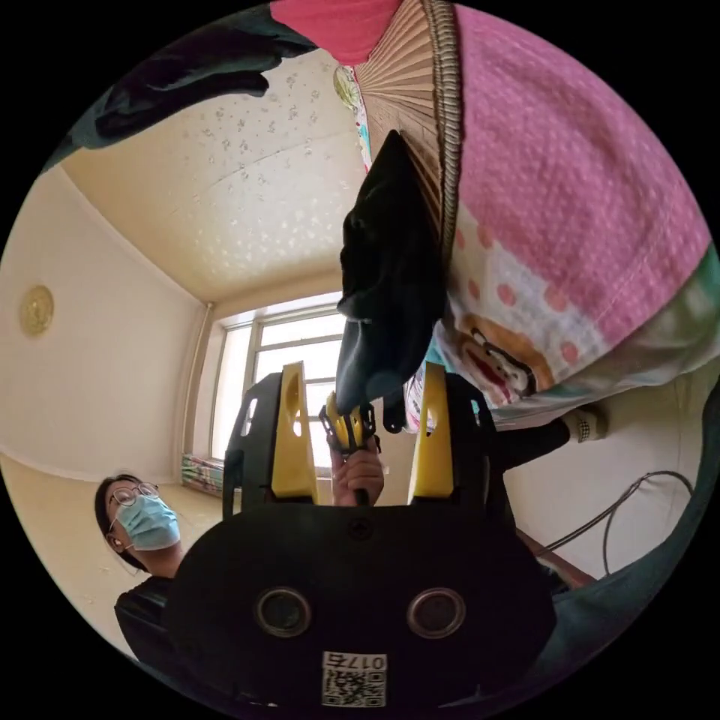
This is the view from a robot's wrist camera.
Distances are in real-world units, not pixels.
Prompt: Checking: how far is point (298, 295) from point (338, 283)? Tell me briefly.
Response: Looks like 0.44 m.

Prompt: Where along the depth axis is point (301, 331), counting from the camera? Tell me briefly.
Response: 2.22 m, roughly.

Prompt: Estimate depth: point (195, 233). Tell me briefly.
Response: 1.35 m or so.

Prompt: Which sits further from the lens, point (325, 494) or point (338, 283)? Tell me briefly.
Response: The more distant is point (338, 283).

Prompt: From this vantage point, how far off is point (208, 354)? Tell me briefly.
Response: Looks like 2.18 m.

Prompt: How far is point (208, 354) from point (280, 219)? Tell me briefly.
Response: 1.77 m

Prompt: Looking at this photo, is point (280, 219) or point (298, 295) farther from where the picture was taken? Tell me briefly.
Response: Probably point (298, 295).

